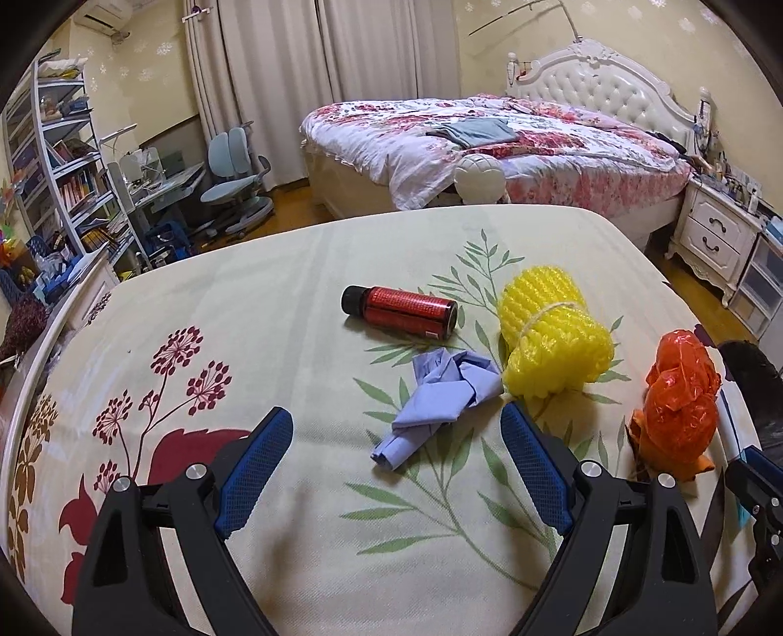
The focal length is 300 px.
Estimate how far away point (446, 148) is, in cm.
52.6
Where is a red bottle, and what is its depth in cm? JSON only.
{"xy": [428, 316], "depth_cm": 16.4}
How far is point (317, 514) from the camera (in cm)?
11.1
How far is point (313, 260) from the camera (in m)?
0.260
